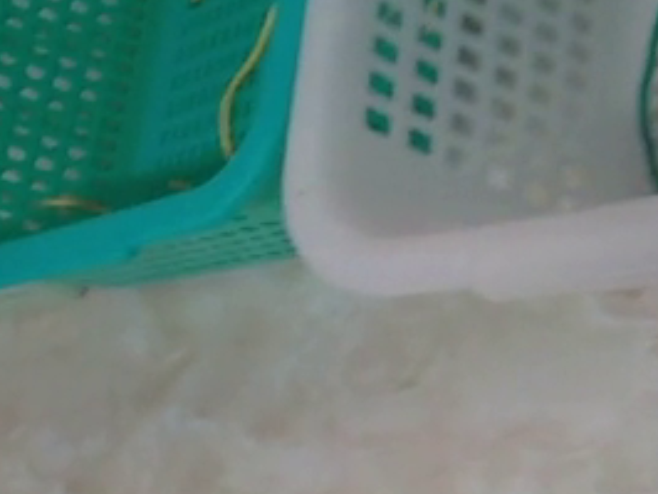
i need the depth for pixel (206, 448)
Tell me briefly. Looks like 40.1 centimetres.
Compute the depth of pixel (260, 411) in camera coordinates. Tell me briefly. Approximately 38.6 centimetres.
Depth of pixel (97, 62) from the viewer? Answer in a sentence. Its depth is about 50.9 centimetres.
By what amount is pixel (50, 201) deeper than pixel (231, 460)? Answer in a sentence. It's 8.2 centimetres deeper.
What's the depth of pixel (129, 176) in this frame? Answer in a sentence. I'd say 49.8 centimetres.
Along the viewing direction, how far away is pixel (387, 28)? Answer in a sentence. That's 26.5 centimetres.
